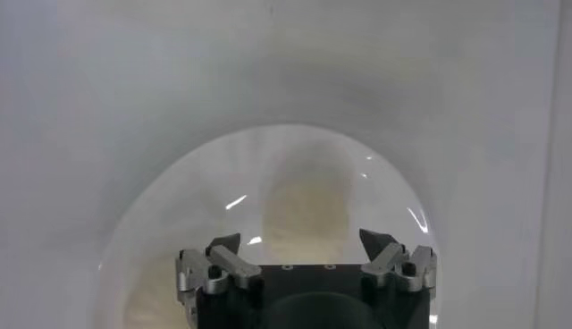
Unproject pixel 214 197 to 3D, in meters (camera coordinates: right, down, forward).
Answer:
(-0.064, 0.024, 0.258)

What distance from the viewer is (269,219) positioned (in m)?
0.273

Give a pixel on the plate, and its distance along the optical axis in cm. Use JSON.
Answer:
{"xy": [179, 215], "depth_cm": 24.9}

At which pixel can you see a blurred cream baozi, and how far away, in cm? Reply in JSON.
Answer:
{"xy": [304, 210], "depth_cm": 28.2}

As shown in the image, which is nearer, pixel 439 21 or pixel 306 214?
pixel 306 214

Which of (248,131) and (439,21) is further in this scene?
(439,21)

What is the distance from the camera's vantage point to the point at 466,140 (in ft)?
1.113

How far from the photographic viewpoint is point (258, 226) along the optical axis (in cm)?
27.1

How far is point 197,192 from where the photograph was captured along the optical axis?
25.3 centimetres

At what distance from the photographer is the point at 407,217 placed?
0.304 meters

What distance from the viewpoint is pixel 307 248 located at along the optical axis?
28.4cm

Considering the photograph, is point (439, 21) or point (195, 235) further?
point (439, 21)

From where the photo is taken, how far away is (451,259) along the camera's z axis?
1.098 feet

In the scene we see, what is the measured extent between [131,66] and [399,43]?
0.867 ft

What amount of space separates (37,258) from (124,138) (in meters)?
0.114

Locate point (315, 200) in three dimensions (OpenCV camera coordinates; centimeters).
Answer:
(2.6, 3.0, 28.4)

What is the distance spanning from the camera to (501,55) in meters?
0.353

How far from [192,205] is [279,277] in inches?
4.96

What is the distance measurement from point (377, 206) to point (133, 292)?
0.234 metres
